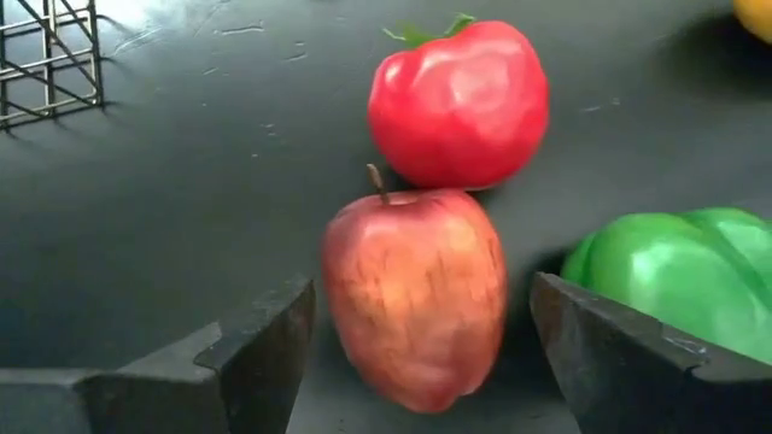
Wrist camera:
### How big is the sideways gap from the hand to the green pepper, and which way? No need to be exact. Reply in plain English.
Looks like 0.08 metres to the right.

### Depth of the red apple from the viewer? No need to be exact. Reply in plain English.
Its depth is about 0.11 metres.

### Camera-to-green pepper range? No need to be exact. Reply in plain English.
Close to 0.12 metres.

